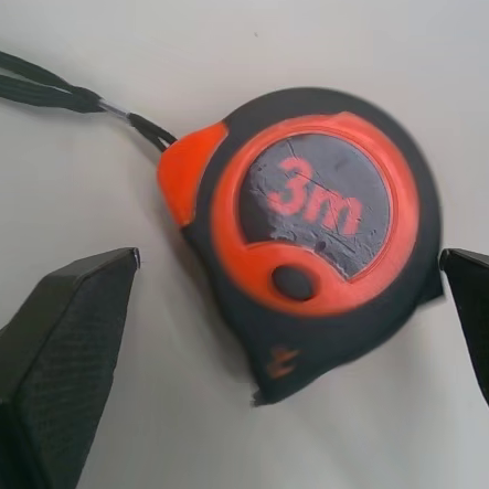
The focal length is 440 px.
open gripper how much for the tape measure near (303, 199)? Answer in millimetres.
54 mm
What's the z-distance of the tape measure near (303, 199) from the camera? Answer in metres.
0.089 m
